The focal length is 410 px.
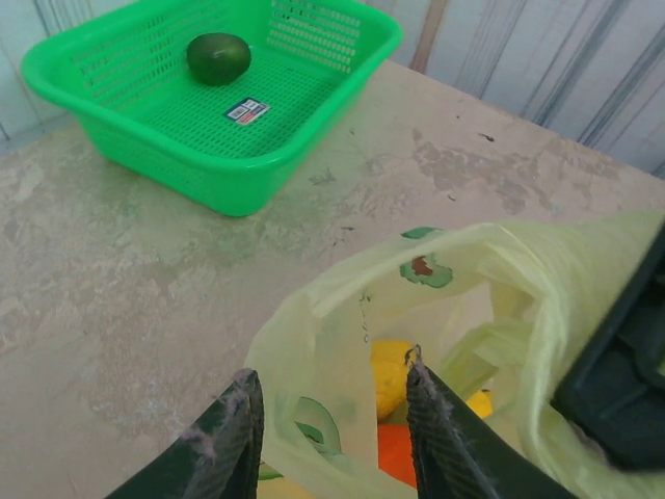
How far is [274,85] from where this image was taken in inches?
21.42

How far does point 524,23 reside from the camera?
578mm

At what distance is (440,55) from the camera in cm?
66.5

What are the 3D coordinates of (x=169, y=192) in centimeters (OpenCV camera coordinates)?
(-15.8, -5.4, 40.3)

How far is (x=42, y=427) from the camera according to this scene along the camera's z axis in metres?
0.260

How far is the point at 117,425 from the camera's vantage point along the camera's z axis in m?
0.267

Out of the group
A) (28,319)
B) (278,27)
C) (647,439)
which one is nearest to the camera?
(647,439)

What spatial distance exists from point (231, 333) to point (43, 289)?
0.507 ft

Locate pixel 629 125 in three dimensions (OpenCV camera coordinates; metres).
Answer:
(0.439, -0.178, 0.585)

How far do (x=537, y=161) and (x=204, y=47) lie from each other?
0.449 meters

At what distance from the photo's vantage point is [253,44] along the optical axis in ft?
1.953

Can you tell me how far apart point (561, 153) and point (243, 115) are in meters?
0.431

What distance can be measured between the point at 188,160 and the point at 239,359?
0.155m

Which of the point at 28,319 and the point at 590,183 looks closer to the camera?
the point at 28,319

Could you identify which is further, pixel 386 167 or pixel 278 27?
pixel 278 27

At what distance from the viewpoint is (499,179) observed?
0.496 m

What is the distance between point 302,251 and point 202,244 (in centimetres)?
9.2

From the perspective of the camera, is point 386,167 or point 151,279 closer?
point 151,279

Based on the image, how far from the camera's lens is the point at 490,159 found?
520 mm

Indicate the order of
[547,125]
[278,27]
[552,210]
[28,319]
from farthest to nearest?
[547,125] > [278,27] > [552,210] > [28,319]

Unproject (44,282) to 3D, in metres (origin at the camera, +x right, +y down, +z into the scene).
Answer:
(-0.229, 0.028, 0.323)

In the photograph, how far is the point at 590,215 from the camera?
1.570 ft

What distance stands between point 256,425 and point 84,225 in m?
0.348
